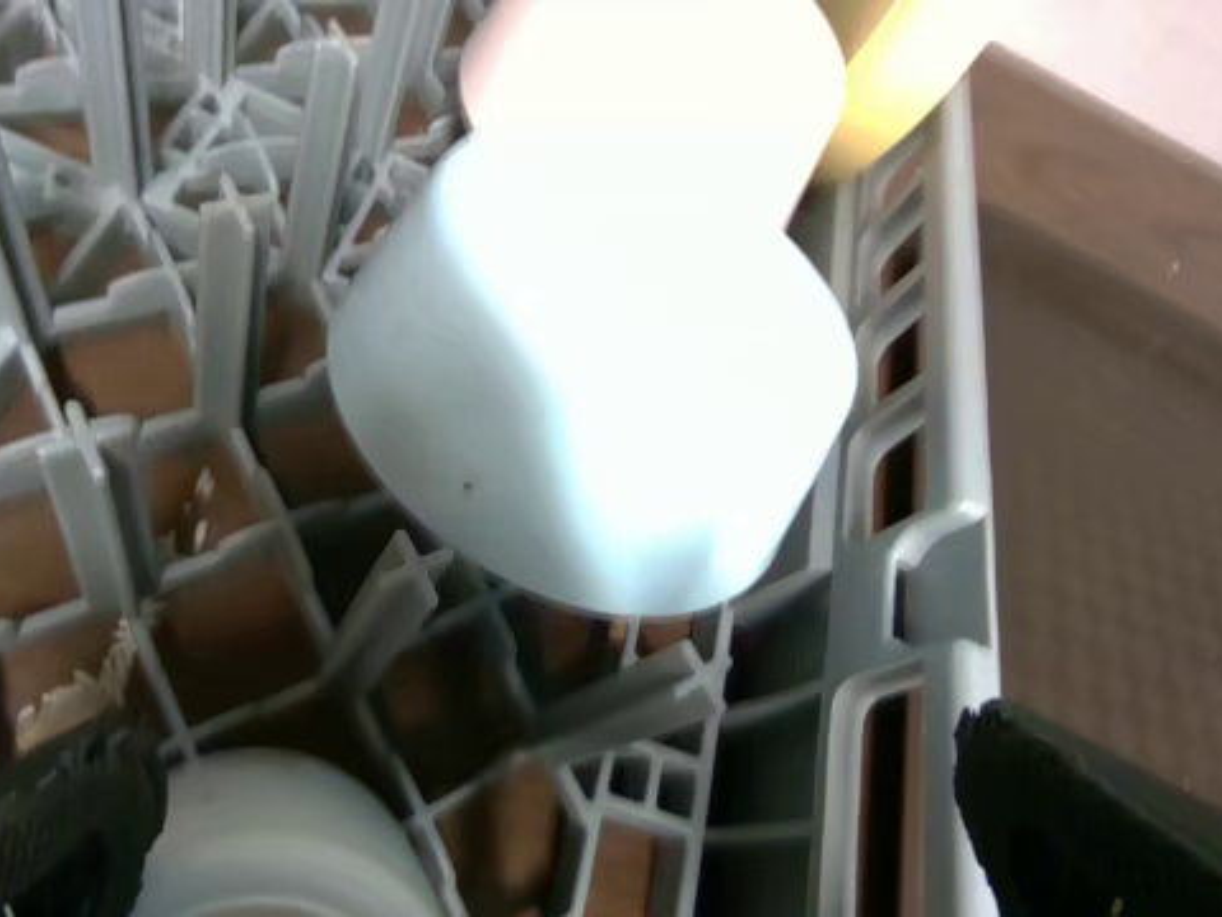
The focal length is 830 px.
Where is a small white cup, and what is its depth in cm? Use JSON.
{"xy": [591, 347], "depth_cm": 14.2}
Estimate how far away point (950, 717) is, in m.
0.154
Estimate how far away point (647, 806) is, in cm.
20.8
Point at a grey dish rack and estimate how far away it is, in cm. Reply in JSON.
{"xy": [706, 750], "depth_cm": 22.0}
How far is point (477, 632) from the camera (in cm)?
21.1
